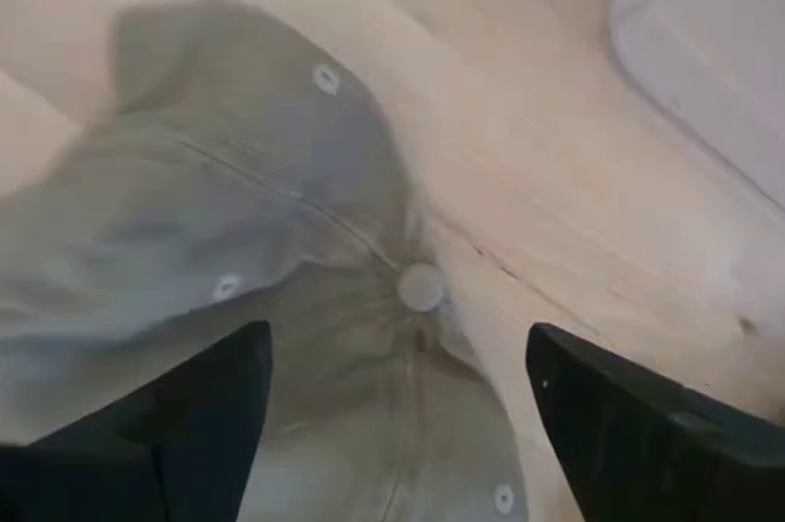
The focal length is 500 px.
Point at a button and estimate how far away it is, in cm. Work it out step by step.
Location: (420, 283)
Opposite edges: (398, 287), (444, 287)
Apparent size = 444 - 398 = 46 px
Actual size: about 1.7 cm
Depth = focal length * actual size / apparent size = 500 * 1.7 / 46 = 18.5 cm
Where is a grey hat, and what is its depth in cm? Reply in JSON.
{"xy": [218, 217], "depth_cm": 15.0}
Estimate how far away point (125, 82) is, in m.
0.163
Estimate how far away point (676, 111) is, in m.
0.172
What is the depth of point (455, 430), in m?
0.176
